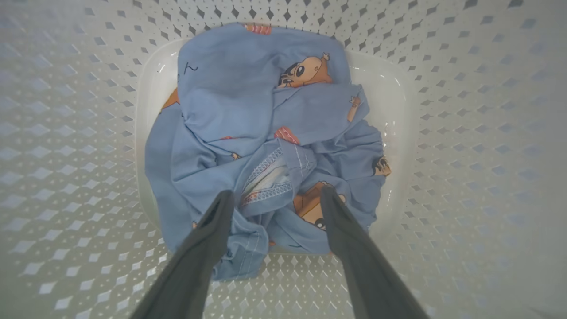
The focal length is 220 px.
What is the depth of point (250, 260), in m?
0.150
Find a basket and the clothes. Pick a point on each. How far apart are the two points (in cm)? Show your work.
Basket: at (465, 133), depth ~ 13.3 cm
Clothes: at (230, 97), depth ~ 14.4 cm
Difference in the image plane ~ 15.1 cm
Depth difference = 14.4 - 13.3 = 1.1 cm
Straight-line distance = sqrt(difference in the image plane**2 + depth difference**2) = sqrt(15.1**2 + 1.1**2) = 15.1 cm
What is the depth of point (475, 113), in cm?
12.6
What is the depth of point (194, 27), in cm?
14.3
